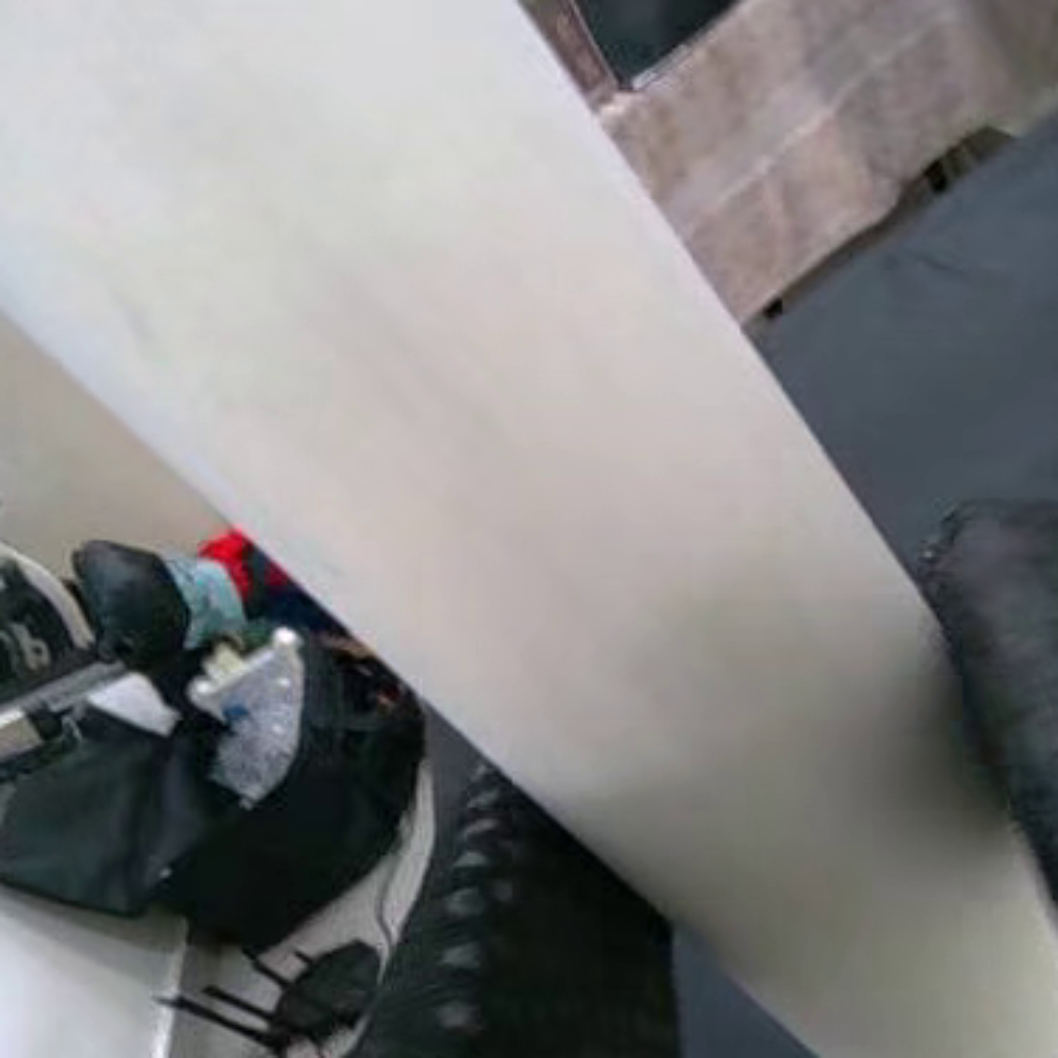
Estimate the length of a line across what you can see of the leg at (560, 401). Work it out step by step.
True size ≈ 2.7 cm
Edge pixels: (356, 629), (691, 257)
Size in the image = √((691 − 356)² + (629 − 257)²) = 501 px
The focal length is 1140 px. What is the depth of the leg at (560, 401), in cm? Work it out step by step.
Distance from the camera = focal length × true size / size in the image = 1140 × 2.7 / 501 = 6.1 cm
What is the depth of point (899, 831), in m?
0.079
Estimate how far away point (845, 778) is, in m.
0.075
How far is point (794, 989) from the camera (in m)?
0.086
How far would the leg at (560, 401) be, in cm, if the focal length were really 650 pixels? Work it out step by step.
Distance from the camera = focal length × true size / size in the image = 650 × 2.7 / 501 = 3.5 cm
